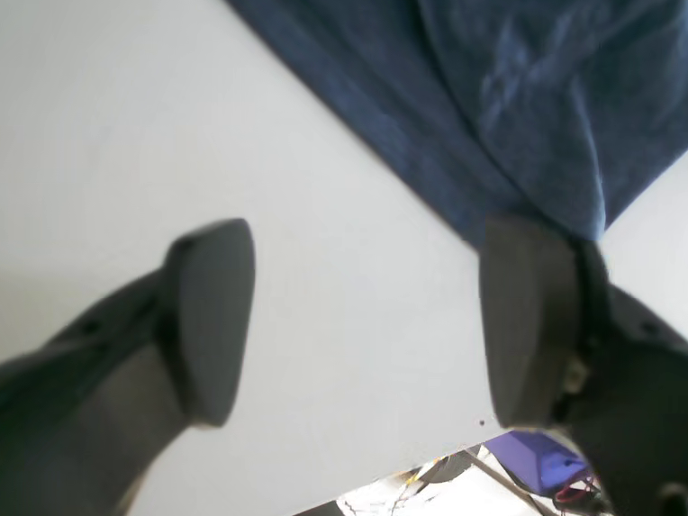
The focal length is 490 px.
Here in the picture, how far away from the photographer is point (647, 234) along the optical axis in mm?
231

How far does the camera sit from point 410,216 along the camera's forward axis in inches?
7.52

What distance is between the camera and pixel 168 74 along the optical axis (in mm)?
161

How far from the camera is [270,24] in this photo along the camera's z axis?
0.559 ft

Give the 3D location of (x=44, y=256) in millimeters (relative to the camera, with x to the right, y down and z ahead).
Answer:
(-90, 0, 155)

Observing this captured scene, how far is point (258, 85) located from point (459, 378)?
0.138 metres

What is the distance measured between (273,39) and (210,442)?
14.0cm

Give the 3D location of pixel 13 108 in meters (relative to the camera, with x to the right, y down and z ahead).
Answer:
(-0.095, -0.043, 0.150)

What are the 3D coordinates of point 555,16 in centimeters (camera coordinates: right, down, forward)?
(8.7, -9.9, 20.0)

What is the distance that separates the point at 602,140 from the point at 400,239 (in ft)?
0.351

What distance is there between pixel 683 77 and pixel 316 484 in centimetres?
23.7

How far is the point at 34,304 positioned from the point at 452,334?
0.483 feet

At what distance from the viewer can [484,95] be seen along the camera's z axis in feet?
0.644

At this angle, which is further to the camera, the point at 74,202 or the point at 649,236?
the point at 649,236

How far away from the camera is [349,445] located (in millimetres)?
189

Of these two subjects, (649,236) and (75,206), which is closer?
(75,206)

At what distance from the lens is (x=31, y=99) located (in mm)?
151

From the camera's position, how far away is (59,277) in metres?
0.157

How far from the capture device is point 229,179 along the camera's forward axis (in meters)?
0.169

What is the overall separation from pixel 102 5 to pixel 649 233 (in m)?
0.244
